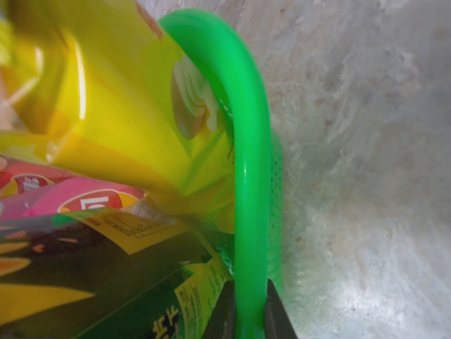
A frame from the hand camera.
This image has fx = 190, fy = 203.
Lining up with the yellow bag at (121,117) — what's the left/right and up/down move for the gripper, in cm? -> 4.0 cm left, 7.8 cm up
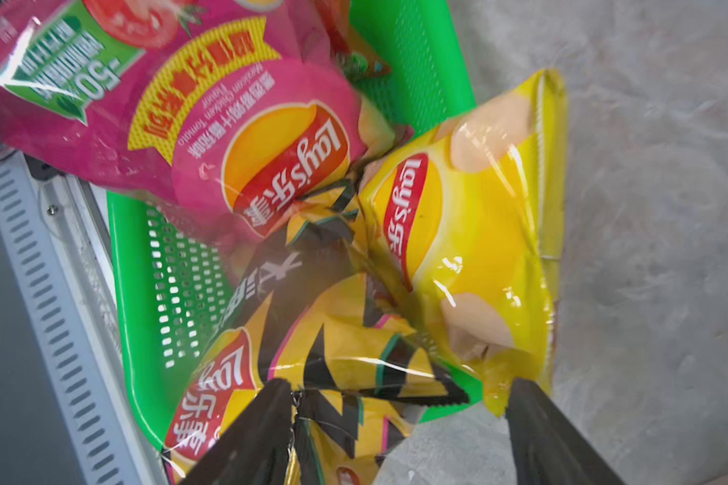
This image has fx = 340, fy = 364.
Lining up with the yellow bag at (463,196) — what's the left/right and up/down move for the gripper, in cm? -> 2.9 cm right, 1.6 cm up
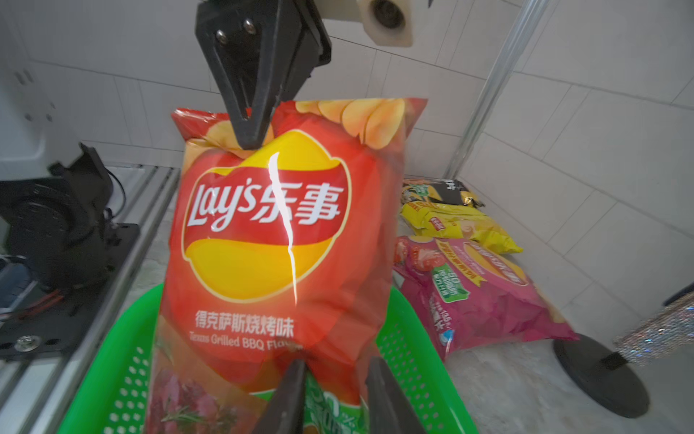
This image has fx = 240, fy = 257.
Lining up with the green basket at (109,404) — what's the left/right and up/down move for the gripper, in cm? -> 15.3 cm left, 8.2 cm down
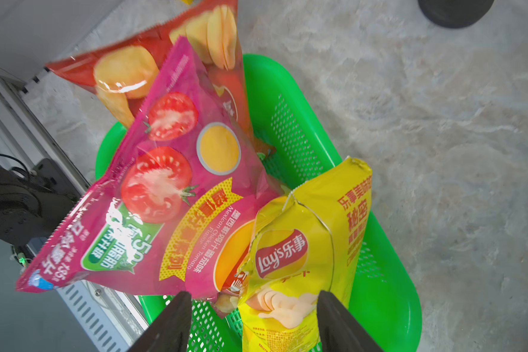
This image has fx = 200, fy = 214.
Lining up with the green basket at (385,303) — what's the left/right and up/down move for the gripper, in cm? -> 15.0 cm right, 12.8 cm down
